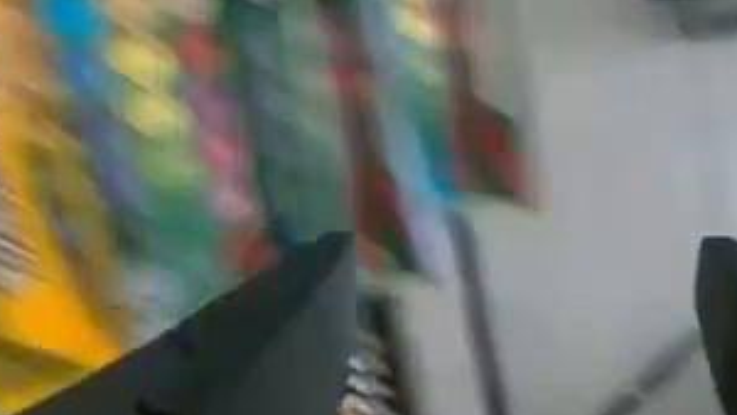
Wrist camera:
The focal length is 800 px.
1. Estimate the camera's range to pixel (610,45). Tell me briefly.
Pixel (610,45) has a depth from the camera of 2.053 meters.
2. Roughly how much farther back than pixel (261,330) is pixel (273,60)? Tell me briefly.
Measured from the camera, pixel (273,60) sits behind pixel (261,330) by 0.055 meters.
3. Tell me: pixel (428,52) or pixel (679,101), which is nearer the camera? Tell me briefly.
Between pixel (428,52) and pixel (679,101), the one closer to the camera is pixel (428,52).
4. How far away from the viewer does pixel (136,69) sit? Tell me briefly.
In this image, the depth of pixel (136,69) is roughly 0.119 meters.
